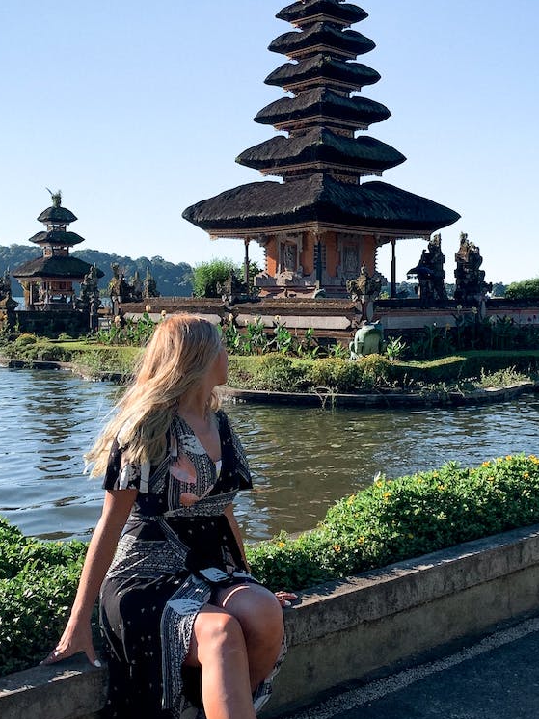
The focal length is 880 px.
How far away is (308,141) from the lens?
35.3 m

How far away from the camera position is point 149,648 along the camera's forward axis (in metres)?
3.23

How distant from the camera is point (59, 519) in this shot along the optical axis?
35.6 ft

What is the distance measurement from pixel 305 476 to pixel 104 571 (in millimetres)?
10170

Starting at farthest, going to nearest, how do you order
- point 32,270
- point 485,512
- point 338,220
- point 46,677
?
point 32,270 → point 338,220 → point 485,512 → point 46,677

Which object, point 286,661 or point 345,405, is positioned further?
point 345,405

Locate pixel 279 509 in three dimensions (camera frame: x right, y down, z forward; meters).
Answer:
(0.13, 1.90, 11.26)

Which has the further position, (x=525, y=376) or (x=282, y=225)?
(x=282, y=225)

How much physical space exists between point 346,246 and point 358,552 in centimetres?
3195

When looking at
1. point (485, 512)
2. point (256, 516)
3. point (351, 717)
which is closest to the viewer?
point (351, 717)

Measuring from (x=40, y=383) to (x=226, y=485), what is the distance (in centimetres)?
2538

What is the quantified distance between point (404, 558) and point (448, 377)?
20.1 meters

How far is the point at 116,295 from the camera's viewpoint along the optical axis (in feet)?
126

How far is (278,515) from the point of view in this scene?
430 inches

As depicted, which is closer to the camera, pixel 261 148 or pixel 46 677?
pixel 46 677

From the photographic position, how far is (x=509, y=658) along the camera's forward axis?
458 centimetres

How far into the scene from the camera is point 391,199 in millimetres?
36269

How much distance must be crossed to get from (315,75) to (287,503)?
2902 centimetres

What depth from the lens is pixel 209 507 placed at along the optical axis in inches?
140

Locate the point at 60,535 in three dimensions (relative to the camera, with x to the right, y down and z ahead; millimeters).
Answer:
(-2324, 1955, 9965)

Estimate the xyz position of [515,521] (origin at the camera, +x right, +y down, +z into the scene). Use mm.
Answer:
(1549, 1021, 5519)

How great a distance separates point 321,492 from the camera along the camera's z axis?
40.5 feet

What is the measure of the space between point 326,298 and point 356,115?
31.3 feet
